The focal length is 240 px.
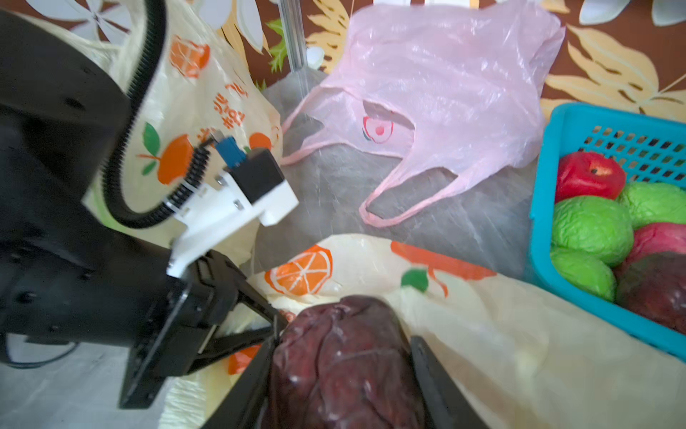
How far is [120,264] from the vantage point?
0.418 ft

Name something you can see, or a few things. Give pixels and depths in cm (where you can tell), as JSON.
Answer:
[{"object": "teal basket", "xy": [540, 222], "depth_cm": 20.1}, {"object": "dark apple", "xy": [334, 334]}, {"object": "orange-print bag", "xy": [501, 334]}]

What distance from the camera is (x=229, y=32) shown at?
1.699ft

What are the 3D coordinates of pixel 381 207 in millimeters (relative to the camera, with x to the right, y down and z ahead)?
(59, -8, 352)

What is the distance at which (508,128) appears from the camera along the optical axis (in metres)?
0.285

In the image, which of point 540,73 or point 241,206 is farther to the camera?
point 540,73

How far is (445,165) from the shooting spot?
0.982 ft

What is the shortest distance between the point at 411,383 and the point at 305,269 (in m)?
0.130

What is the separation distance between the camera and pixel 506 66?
0.992ft

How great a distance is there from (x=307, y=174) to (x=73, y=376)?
345 mm

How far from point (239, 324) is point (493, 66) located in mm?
397

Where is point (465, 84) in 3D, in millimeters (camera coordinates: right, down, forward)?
(166, -161, 321)

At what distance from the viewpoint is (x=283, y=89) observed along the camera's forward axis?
0.574m

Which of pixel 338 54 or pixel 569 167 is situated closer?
pixel 569 167

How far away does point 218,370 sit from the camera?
0.174 metres

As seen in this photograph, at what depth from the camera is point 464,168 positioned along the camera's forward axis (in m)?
0.287

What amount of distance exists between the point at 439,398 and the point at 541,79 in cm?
44.2

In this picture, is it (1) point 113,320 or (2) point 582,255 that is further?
(2) point 582,255
